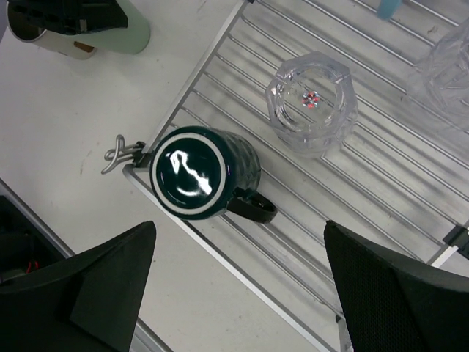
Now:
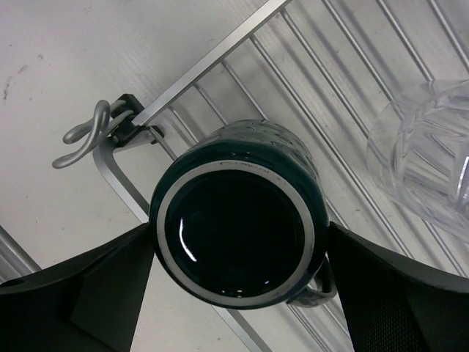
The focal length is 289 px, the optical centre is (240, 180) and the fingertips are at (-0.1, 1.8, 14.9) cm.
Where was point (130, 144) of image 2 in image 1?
[143, 165]
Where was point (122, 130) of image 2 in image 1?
[137, 158]
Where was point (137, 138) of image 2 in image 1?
[145, 161]
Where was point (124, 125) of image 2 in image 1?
[137, 154]
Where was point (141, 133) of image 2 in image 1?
[147, 158]
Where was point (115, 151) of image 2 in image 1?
[135, 169]
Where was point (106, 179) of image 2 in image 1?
[132, 183]
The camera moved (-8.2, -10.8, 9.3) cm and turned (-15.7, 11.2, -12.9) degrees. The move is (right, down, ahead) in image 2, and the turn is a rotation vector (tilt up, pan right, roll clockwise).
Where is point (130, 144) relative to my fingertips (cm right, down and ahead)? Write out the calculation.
Same point in image 1: (143, 165)
Lens distortion: small
Corrected for the turn = (143, 165) rotated by (15.7, -11.2, 12.9) degrees = (82, 45)
Disparity in y = 45 - 144 = -99 px
Pixels from centre = 45 - 180 = -135 px
Depth = (focal length * move down - pixels from centre * move ahead) / disparity = (289 * (-10.8) - (-135) * 9.3) / (-99) = (-3121.2 - (-1255.5)) / (-99) = -1865.7 / (-99) = 18.8 cm
Right of the camera = (x - centre x) * depth / focal length = (130 - 240) * 18.8 / 289 = -7.2 cm
Down from the camera = (y - centre y) * depth / focal length = (144 - 180) * 18.8 / 289 = -2.3 cm
From the fingertips = (right, down, depth) - fingertips = (-7.2, -2.3, 18.8) - (-0.1, 1.8, 14.9) = (-7.1, -4.1, 3.9) cm
Would closing now pinch that exact spot? no
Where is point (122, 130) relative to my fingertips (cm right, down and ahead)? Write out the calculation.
Same point in image 1: (137, 158)
Lens distortion: small
Corrected for the turn = (137, 158) rotated by (15.7, -11.2, 12.9) degrees = (76, 34)
Disparity in y = 34 - 130 = -96 px
Pixels from centre = 34 - 180 = -146 px
Depth = (focal length * move down - pixels from centre * move ahead) / disparity = (289 * (-10.8) - (-146) * 9.3) / (-96) = (-3121.2 - (-1357.8)) / (-96) = -1763.4 / (-96) = 18.4 cm
Right of the camera = (x - centre x) * depth / focal length = (122 - 240) * 18.4 / 289 = -7.5 cm
Down from the camera = (y - centre y) * depth / focal length = (130 - 180) * 18.4 / 289 = -3.2 cm
From the fingertips = (right, down, depth) - fingertips = (-7.5, -3.2, 18.4) - (-0.1, 1.8, 14.9) = (-7.4, -5.0, 3.5) cm
Would closing now pinch that exact spot? no
